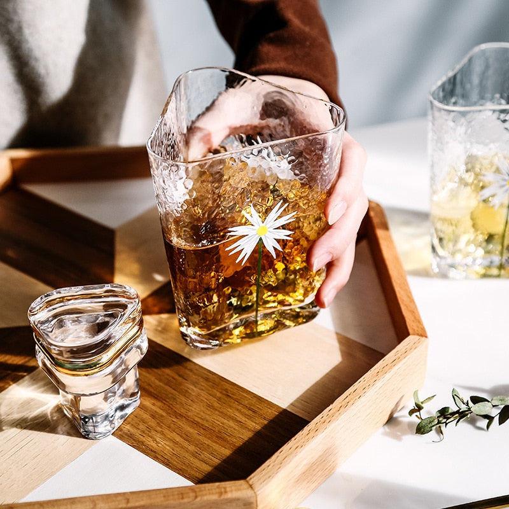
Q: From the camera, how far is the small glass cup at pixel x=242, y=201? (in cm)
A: 39.2 centimetres
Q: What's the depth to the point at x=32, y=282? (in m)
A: 0.474 metres
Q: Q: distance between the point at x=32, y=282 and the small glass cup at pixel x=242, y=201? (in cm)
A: 13.6 centimetres
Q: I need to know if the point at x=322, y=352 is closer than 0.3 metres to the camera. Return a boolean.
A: False
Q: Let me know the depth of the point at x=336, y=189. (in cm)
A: 41.0 centimetres
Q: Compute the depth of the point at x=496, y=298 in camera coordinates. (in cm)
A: 46.7 centimetres
